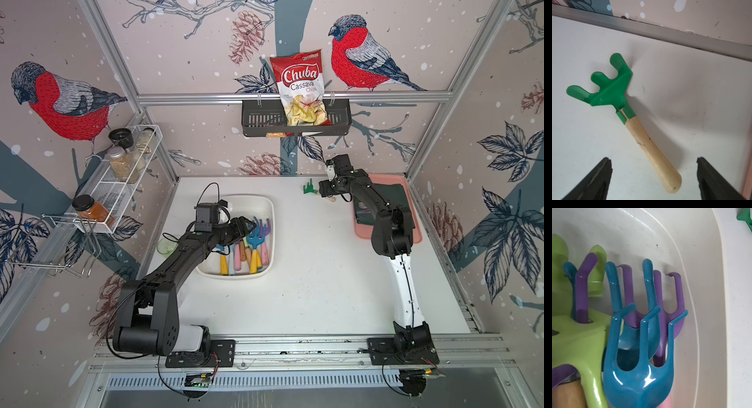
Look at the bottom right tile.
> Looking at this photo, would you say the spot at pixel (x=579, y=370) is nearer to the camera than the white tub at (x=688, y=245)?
yes
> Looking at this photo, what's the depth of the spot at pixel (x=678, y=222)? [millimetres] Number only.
218
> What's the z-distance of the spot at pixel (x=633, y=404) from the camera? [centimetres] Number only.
16.2
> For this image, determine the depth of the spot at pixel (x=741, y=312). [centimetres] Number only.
31.8
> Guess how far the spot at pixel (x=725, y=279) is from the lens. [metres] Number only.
0.183
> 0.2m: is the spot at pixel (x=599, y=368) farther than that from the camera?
no
